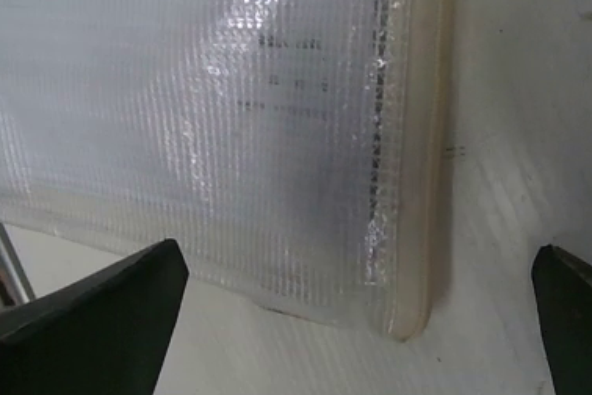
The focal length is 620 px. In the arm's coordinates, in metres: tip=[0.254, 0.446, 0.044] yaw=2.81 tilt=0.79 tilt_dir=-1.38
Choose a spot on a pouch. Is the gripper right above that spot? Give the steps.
Pouch: at (165, 39)
Going straight down, the gripper lands at: (386, 241)
Offset right in the picture: about -0.075 m
Offset up in the picture: about 0.052 m
Picture right, in the arm's axes = (cos(yaw), sin(yaw)) = (cos(2.81), sin(2.81)) = (-0.946, 0.326)
Picture up, in the arm's axes = (-sin(yaw), cos(yaw)) = (-0.326, -0.946)
Move = offset right * picture right + offset up * picture up = -0.075 * (-0.946, 0.326) + 0.052 * (-0.326, -0.946) = (0.054, -0.074) m
New position = tip + move = (0.254, 0.446) + (0.054, -0.074) = (0.308, 0.372) m
Length of the move = sqrt(0.054^2 + (-0.074)^2) = 0.092 m
Lined up (within 0.02 m)? 0.092 >= 0.02, so no
